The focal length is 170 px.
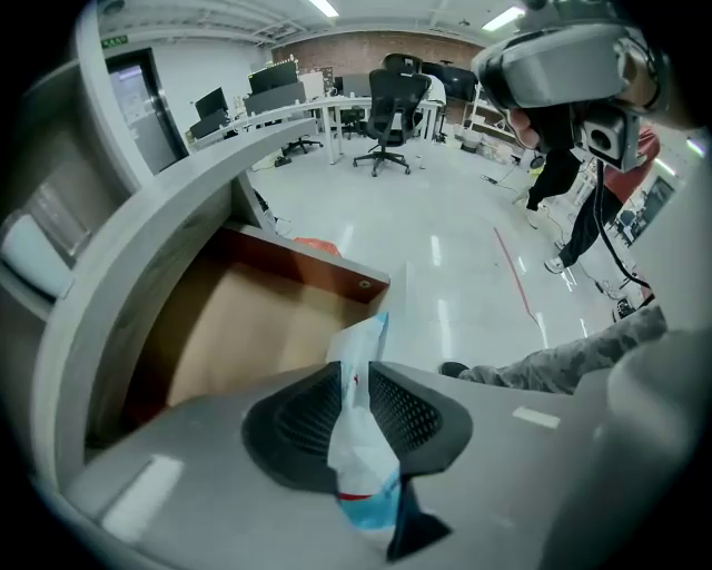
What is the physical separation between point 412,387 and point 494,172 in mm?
3366

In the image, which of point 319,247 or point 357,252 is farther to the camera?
point 357,252

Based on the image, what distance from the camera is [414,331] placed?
744 millimetres

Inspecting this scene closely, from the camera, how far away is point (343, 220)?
1184mm

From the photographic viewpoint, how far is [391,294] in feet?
0.529

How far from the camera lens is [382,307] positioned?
169mm

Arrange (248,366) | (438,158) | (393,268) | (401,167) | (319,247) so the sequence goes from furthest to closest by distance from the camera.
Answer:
(438,158) → (401,167) → (393,268) → (319,247) → (248,366)

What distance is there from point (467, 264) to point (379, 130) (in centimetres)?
141.9

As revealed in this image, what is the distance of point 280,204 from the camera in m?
1.374

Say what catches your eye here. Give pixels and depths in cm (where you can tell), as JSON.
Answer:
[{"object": "small white-and-blue packet", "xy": [358, 435]}, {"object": "open wooden drawer", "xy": [239, 323], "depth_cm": 14.9}]

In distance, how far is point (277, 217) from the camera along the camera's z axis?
49.44 inches

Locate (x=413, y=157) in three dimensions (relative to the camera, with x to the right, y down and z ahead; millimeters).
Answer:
(807, -1746, 1981)

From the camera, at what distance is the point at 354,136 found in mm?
2691

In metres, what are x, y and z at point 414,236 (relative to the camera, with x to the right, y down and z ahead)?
(0.395, -0.304, 1.079)

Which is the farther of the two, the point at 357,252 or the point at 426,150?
the point at 426,150

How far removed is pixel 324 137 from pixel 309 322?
12.247 feet

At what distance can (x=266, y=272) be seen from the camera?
182 millimetres

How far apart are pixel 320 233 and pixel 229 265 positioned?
1.008 m
